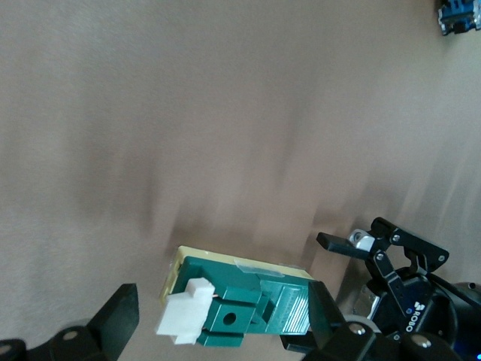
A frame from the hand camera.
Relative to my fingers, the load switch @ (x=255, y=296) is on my right.
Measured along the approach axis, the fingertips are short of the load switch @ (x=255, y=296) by 1.9 cm.
